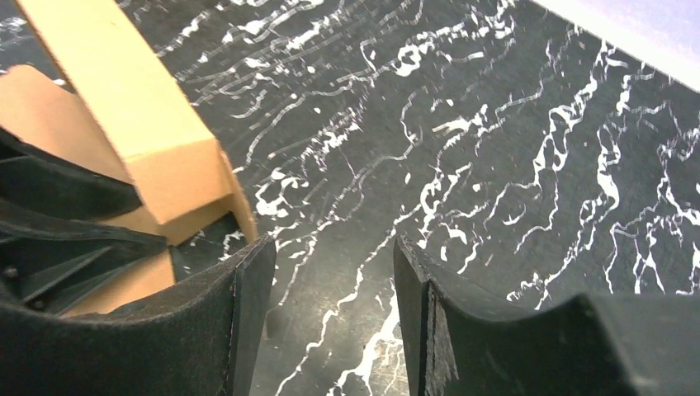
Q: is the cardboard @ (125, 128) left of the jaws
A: Yes
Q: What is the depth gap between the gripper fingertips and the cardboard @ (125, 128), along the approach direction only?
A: The cardboard @ (125, 128): 6.5 cm.
